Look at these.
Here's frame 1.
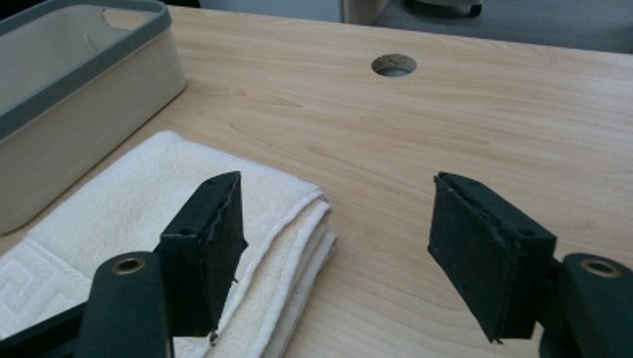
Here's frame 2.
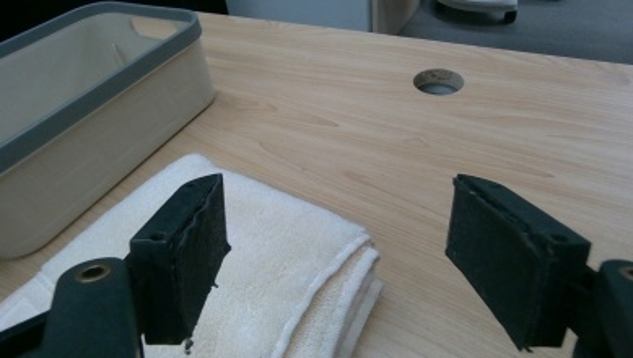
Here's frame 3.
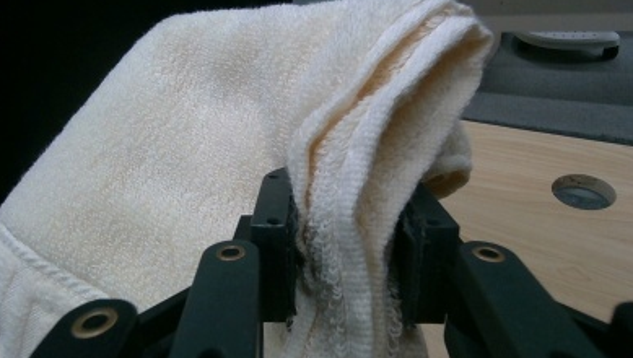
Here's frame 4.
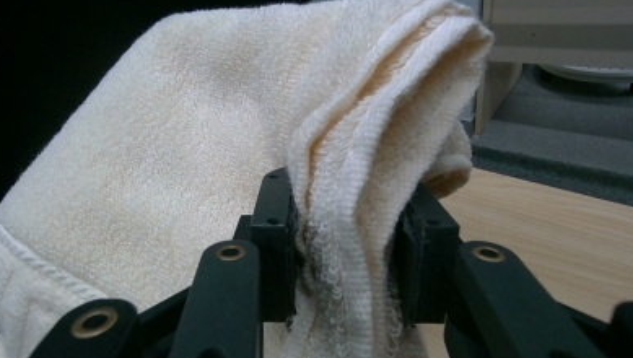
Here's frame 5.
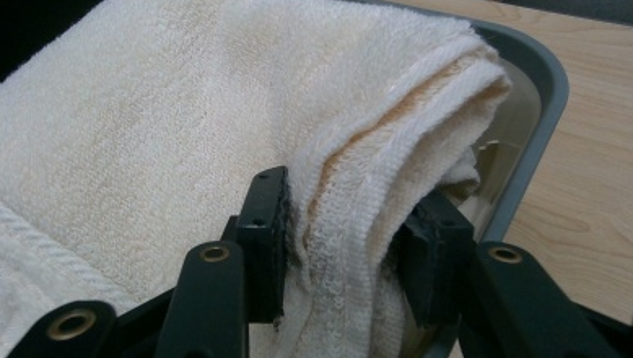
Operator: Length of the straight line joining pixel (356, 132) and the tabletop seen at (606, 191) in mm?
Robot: Roughly 186 millimeters in a straight line.
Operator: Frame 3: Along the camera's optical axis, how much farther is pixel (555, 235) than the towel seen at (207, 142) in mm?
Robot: About 212 millimeters further away.
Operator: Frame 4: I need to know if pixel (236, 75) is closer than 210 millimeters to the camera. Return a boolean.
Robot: true
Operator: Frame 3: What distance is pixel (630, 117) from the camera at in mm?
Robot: Its depth is about 1213 millimeters.
